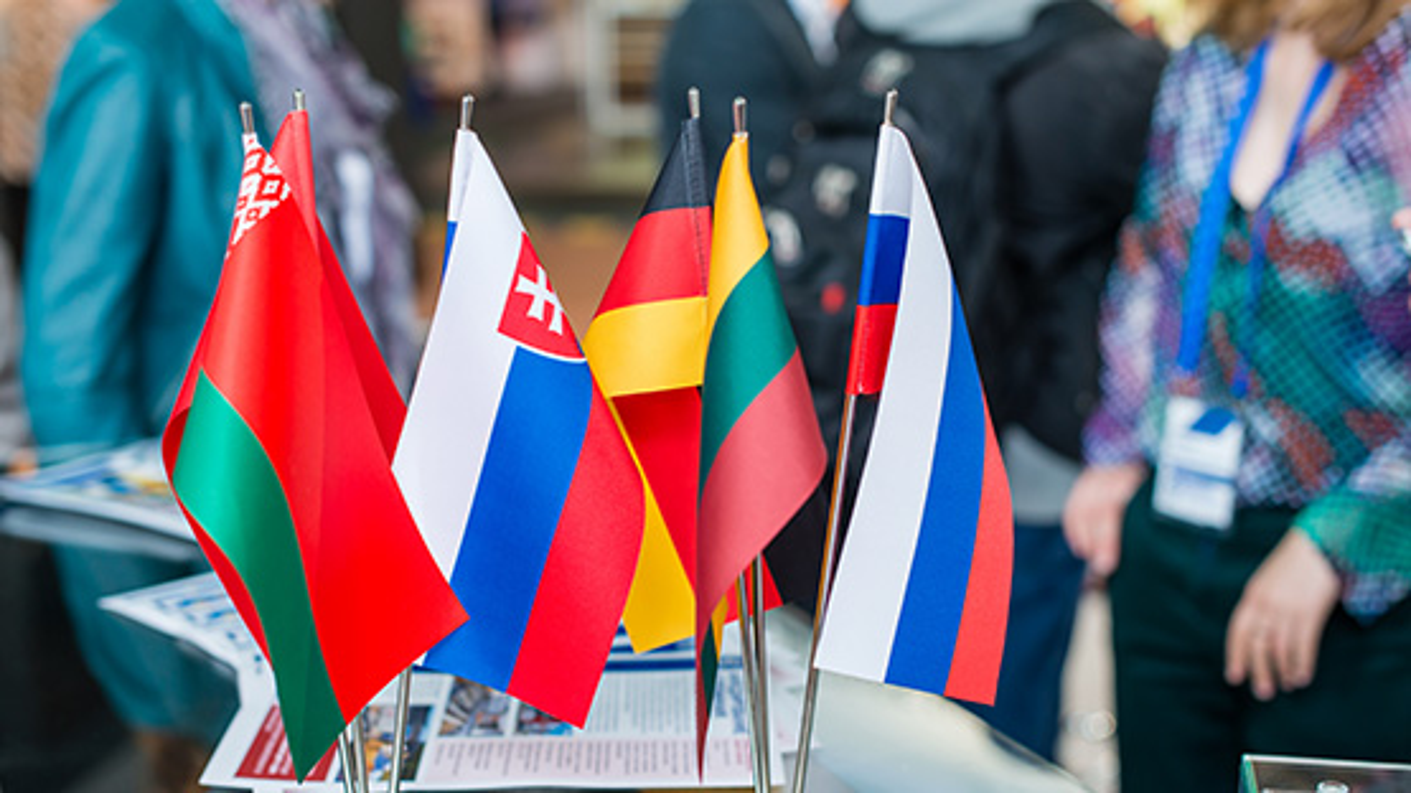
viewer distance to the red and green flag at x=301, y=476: 27.8 inches
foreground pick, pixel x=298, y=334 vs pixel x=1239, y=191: pixel x=298, y=334
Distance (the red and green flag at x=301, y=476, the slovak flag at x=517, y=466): 3.1 inches
